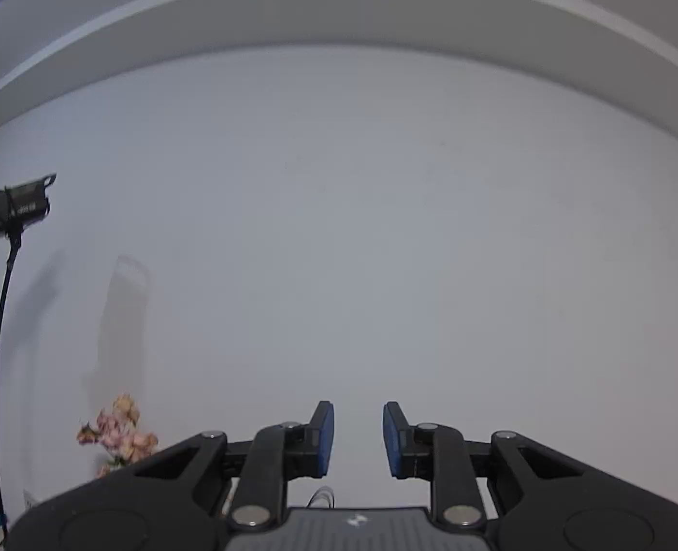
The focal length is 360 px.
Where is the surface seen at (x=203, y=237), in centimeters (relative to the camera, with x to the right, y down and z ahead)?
(-39.3, -11.9, 99.5)

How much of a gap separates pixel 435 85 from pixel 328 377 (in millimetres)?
942

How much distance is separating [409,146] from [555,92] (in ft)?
1.993

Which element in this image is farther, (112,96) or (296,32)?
(112,96)

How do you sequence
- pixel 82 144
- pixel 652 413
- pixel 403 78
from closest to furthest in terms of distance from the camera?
pixel 652 413 < pixel 403 78 < pixel 82 144

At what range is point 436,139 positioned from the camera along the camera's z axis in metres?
0.964

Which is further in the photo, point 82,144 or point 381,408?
point 82,144

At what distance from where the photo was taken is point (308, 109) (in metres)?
1.055

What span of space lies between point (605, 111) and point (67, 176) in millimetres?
2142

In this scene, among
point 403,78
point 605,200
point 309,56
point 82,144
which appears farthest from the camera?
point 82,144

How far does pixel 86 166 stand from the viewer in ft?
3.917

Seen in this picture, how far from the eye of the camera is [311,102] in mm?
1061

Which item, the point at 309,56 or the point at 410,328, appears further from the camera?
the point at 309,56

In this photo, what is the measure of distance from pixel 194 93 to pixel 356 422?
126.3cm

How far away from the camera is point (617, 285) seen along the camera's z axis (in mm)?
782

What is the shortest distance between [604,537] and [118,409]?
2.927ft

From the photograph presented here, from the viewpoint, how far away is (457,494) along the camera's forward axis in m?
0.057

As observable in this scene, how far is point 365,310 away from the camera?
0.869 m

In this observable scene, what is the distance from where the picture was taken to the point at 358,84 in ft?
3.467

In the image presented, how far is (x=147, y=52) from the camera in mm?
1178

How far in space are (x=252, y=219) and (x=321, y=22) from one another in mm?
769

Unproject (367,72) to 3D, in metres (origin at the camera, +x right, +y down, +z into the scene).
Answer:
(0.084, -0.685, 1.066)

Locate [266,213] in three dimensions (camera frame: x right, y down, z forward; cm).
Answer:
(-20.1, -17.3, 97.8)
